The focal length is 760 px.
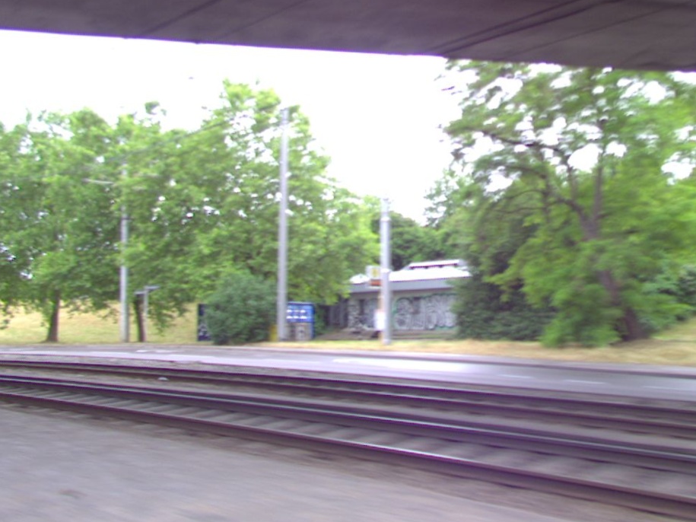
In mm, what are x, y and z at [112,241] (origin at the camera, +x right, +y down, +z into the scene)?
(-13905, -1080, 47122)

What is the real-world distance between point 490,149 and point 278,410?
23859 millimetres

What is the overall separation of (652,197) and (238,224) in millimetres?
20725

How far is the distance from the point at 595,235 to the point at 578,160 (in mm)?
7318

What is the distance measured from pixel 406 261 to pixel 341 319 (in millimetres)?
7890

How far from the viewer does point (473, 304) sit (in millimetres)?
43537

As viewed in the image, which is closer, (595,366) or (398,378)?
(398,378)

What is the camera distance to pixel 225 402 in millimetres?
13462

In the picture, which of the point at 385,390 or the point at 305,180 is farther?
the point at 305,180

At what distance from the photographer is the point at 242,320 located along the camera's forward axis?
122 ft

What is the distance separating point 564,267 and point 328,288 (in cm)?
1521

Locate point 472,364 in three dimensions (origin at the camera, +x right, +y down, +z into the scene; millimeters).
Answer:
(3889, 3137, 23224)

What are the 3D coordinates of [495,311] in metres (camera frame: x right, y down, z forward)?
(8.45, 2.80, 42.68)

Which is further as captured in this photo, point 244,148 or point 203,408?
point 244,148

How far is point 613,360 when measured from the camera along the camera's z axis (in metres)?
22.8

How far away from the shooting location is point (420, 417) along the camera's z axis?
1030 cm

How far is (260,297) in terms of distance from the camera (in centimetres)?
3770

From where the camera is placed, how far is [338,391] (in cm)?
1546

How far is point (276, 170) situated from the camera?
40.8 metres

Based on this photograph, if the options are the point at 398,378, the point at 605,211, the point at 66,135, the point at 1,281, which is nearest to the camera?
the point at 398,378

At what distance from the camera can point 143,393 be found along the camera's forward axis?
51.0ft

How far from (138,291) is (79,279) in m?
8.36

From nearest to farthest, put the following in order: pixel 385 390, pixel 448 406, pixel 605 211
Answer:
pixel 448 406
pixel 385 390
pixel 605 211
